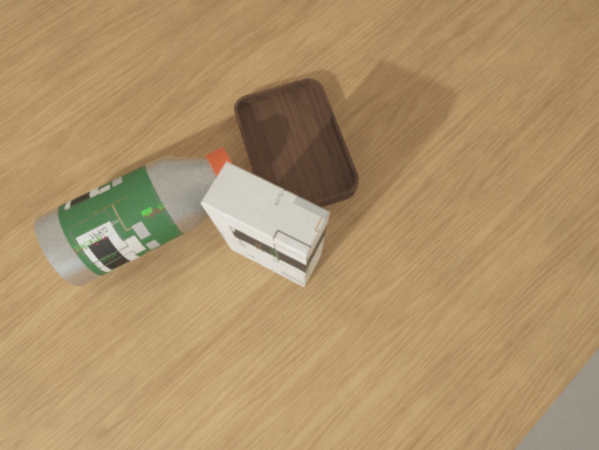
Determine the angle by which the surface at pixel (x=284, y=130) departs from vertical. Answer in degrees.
90
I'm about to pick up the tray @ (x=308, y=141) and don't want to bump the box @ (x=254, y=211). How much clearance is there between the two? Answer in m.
0.009
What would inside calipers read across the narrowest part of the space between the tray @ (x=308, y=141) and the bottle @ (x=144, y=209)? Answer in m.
0.012
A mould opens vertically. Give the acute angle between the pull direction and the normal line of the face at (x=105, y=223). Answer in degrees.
19
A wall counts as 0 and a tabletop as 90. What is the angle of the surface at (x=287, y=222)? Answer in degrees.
90
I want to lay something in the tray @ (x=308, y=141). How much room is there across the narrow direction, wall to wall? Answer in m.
0.067
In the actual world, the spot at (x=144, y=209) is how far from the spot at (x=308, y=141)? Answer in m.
0.134
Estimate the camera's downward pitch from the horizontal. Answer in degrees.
73
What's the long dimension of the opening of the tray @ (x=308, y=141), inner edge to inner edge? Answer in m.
0.097
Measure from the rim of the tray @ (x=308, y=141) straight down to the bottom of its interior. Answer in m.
0.010
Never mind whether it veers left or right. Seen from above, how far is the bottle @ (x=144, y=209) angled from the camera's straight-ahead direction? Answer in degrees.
62
